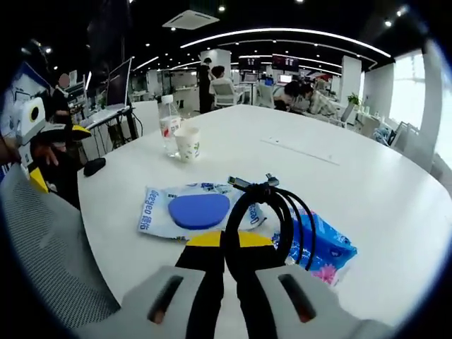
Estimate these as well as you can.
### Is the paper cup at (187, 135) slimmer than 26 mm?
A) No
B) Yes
A

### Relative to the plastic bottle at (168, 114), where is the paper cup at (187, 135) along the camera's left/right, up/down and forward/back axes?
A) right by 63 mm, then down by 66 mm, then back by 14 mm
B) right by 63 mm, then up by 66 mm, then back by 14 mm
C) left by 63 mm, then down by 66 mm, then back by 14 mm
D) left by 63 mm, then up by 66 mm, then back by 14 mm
A

